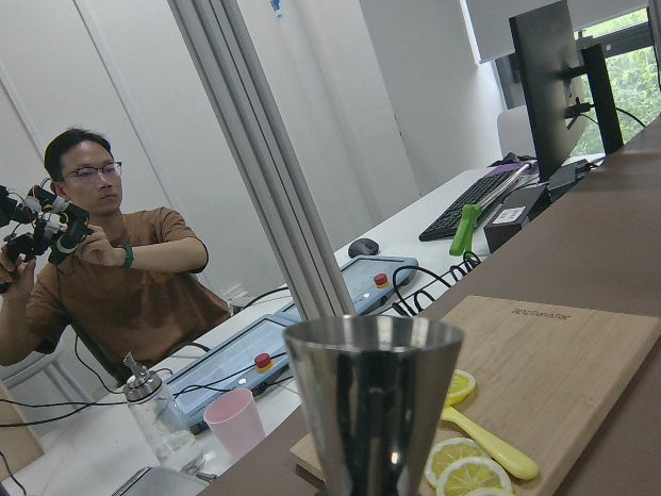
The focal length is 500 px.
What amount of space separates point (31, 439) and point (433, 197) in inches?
51.48

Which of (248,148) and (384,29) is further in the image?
(384,29)

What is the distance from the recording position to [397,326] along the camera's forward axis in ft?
0.487

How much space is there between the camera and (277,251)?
22.17 inches

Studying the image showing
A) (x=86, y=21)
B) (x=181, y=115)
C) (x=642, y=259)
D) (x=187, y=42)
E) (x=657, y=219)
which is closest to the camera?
(x=187, y=42)

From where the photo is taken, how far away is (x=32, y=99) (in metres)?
2.128

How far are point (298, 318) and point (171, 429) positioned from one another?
375 millimetres

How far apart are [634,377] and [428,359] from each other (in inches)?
17.45

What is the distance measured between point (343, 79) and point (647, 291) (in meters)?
2.234

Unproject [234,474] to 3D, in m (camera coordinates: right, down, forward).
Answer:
(-0.103, 0.244, 0.532)

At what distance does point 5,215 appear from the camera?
94.8cm

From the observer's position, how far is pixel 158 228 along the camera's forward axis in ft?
5.072

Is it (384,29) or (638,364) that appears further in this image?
(384,29)

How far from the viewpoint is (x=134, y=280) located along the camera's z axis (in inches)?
58.34

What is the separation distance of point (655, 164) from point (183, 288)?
4.185 ft

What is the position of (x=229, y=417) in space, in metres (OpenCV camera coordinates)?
(-0.148, 0.248, 0.721)

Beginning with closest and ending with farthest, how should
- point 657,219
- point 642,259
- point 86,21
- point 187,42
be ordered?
point 187,42 → point 642,259 → point 657,219 → point 86,21

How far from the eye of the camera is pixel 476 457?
1.323 ft

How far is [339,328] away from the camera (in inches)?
5.74

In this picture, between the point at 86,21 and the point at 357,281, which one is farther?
the point at 86,21

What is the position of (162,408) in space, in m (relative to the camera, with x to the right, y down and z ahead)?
(-0.241, 0.230, 0.709)

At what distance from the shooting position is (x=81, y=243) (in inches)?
44.61

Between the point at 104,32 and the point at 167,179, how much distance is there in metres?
0.719
